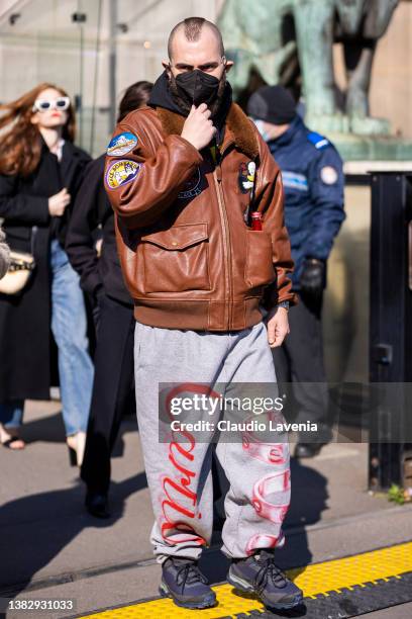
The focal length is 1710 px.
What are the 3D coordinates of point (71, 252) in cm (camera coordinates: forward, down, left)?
(774, -26, 61)

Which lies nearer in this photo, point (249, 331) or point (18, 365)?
point (249, 331)

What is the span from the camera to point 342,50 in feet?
41.1

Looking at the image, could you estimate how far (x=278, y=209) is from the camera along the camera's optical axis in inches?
231

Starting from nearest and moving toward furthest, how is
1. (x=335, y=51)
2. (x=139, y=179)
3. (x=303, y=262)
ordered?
(x=139, y=179) → (x=303, y=262) → (x=335, y=51)

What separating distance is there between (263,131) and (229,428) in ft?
11.3

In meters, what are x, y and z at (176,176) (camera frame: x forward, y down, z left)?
(5.23, -0.41, 0.09)

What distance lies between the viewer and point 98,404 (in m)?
7.29

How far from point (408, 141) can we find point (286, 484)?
6.61 meters

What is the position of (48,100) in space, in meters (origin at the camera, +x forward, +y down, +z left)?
(8.56, -1.04, 0.79)

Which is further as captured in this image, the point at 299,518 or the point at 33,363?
the point at 33,363

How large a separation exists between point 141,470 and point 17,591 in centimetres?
249

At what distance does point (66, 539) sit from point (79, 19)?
200 inches

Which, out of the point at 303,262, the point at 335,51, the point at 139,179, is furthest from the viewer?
the point at 335,51

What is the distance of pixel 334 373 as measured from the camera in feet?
34.2

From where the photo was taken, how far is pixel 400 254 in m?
7.57

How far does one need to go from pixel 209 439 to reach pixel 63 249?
3.26m

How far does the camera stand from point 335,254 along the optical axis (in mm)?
10332

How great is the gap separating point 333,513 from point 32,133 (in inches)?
100

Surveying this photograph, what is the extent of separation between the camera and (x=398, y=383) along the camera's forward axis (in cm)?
753

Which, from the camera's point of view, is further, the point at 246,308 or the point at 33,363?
the point at 33,363

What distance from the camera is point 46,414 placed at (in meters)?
10.3

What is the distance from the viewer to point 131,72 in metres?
11.1
